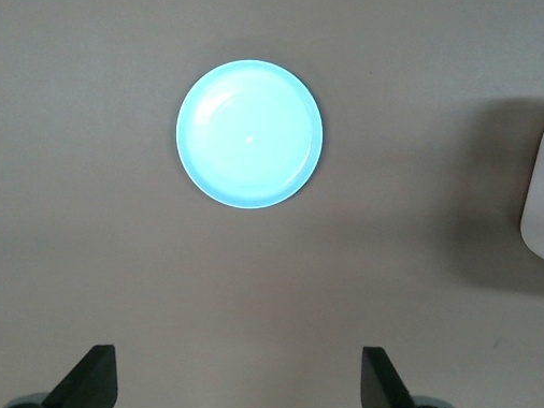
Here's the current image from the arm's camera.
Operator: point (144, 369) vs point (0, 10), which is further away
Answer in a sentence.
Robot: Point (144, 369) is deeper.
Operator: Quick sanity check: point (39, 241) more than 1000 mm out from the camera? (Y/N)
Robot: N.
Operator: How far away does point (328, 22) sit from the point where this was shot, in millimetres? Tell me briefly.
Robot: Looks like 516 mm.
